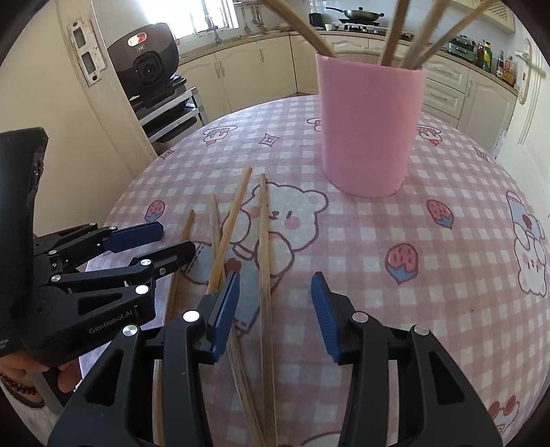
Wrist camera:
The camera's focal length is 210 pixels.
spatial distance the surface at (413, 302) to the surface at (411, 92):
5.1 inches
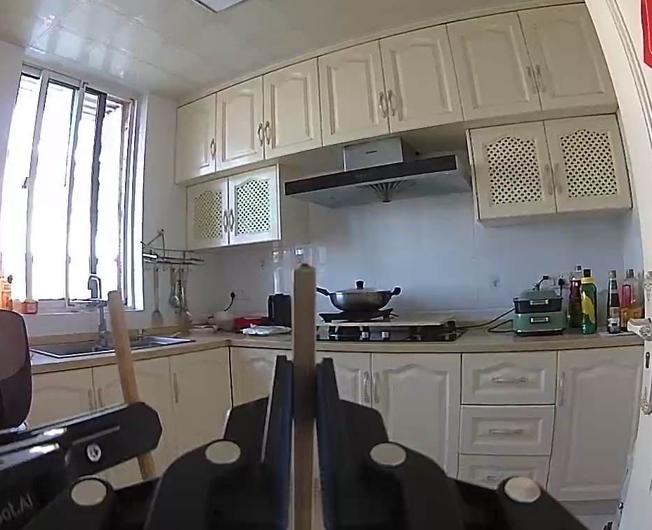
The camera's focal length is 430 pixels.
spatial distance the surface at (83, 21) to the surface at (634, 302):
110.0 inches
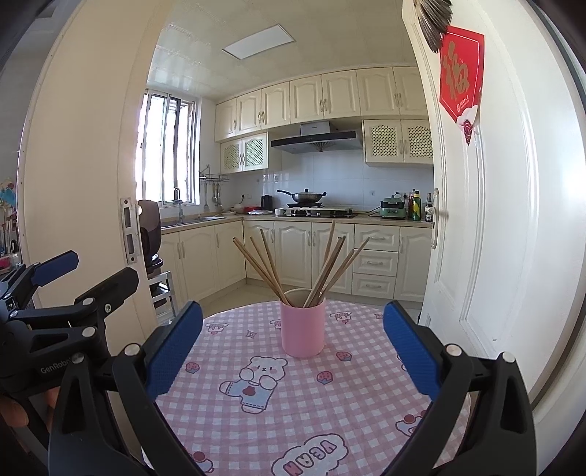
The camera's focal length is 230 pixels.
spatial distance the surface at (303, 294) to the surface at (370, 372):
7.6 inches
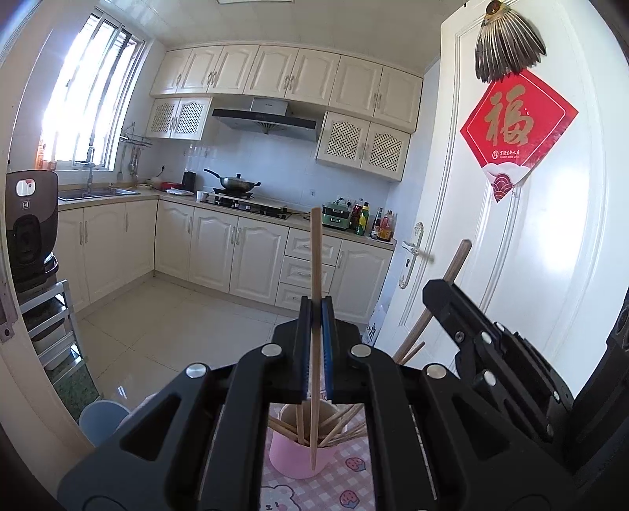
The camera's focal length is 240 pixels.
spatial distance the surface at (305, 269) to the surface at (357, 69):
68.0 inches
